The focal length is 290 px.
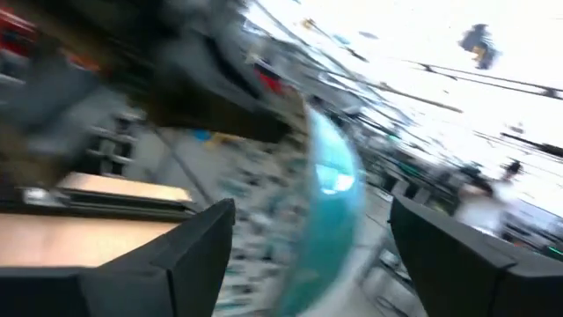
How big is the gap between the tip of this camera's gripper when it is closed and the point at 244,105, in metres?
0.074

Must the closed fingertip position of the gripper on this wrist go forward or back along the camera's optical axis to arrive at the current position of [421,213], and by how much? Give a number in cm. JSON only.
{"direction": "back", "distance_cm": 2.0}

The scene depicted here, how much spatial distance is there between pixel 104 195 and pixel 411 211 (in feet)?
2.254

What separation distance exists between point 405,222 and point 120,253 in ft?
1.803

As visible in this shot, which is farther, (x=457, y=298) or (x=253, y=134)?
(x=253, y=134)

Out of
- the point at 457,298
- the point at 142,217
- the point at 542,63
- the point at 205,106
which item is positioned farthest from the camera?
the point at 542,63

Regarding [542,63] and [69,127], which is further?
[542,63]

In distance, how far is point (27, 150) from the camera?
10.1 centimetres

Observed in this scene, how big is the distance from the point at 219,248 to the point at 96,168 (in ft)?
7.878

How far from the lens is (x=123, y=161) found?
7.301 ft

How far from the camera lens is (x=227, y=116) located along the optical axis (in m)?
0.160

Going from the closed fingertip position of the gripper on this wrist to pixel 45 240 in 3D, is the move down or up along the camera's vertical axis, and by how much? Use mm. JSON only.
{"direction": "down", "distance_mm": 111}

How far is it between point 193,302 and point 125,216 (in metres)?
0.623

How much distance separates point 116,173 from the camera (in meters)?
2.207

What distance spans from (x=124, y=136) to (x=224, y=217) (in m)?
2.408

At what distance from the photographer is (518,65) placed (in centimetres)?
351.1

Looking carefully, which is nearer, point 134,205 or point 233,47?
point 233,47

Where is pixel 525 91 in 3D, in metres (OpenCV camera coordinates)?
(3.015, -0.860, 3.506)

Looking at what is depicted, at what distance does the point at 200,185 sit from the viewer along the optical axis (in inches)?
131.42

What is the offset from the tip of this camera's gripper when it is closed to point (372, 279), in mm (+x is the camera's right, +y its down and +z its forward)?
(873, 1147, 2678)

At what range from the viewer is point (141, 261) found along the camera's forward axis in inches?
2.37

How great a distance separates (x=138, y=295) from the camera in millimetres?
49

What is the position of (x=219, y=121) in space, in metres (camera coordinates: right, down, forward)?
(-0.036, -0.022, 0.163)

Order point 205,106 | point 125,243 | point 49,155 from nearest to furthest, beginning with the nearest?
point 49,155, point 205,106, point 125,243

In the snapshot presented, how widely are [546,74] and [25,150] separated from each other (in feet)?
15.566

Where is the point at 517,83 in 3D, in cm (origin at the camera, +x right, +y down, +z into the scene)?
(294.9, -96.9, 354.5)

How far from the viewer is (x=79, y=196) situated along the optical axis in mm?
576
